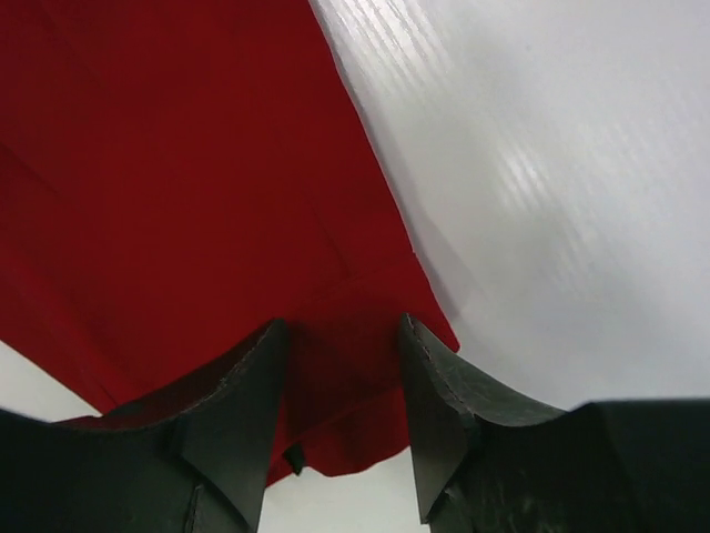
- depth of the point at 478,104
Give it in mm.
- It's about 169 millimetres away.
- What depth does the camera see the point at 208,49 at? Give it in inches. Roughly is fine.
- The depth is 6 inches.
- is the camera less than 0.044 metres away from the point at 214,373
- no
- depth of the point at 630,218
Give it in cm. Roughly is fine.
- It's about 17 centimetres away.
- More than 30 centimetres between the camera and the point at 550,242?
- no
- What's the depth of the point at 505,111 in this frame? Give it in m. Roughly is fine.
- Roughly 0.17 metres.
